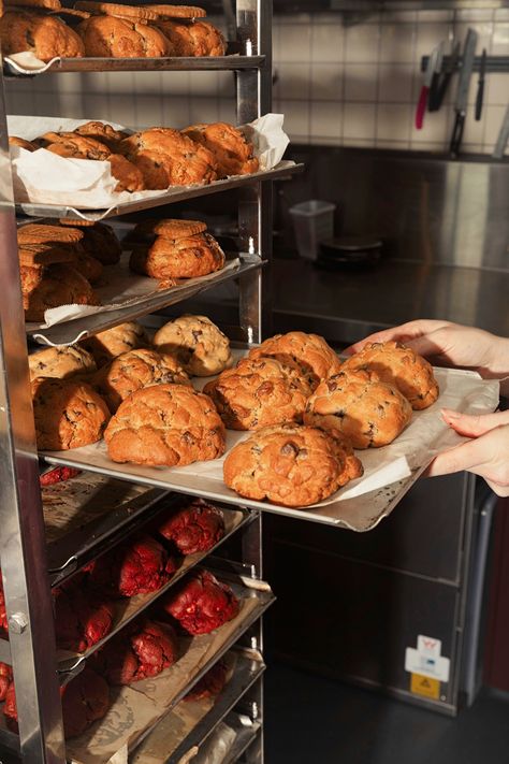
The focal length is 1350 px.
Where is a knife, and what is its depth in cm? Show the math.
Position in the image: (463, 90)
Edges: (453, 156), (473, 29)
Apparent size = √((473 - 453)² + (156 - 29)²) = 129 px
Physical size ≈ 33.6 cm
Depth = focal length · physical size / apparent size = 1350 · 33.6 / 129 = 351.6 cm
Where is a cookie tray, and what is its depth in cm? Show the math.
Position in the image: (158, 197)
Edges: (18, 212), (302, 169)
Apparent size = √((302 - 18)² + (212 - 169)²) = 287 px
Physical size ≈ 36.2 cm
Depth = focal length · physical size / apparent size = 1350 · 36.2 / 287 = 170.3 cm
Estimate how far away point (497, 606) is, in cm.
304.3
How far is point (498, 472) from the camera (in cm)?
197.3
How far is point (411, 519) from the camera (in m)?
2.877
